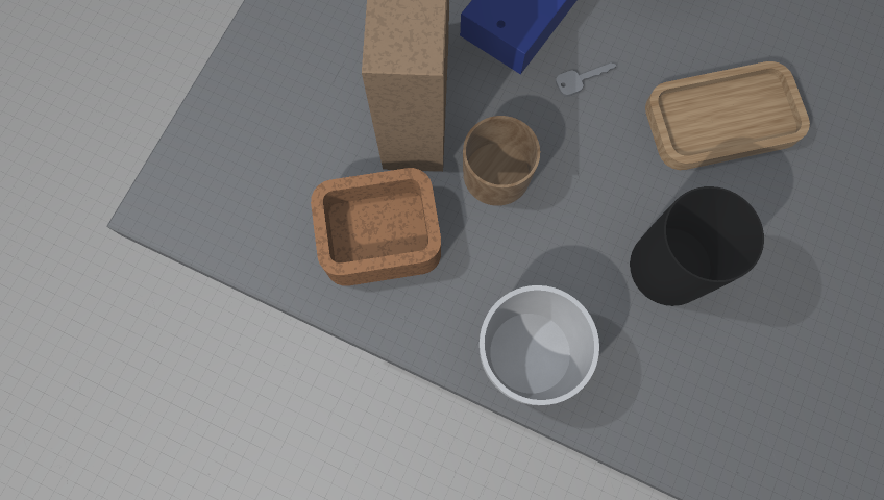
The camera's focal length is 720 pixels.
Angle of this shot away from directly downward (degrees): 15
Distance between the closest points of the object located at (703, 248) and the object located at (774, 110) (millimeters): 48
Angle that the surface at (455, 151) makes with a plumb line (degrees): 90
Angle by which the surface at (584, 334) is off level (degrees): 84
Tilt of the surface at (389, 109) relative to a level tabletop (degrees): 90
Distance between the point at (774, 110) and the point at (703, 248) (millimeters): 128
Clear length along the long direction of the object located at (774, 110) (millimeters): 103
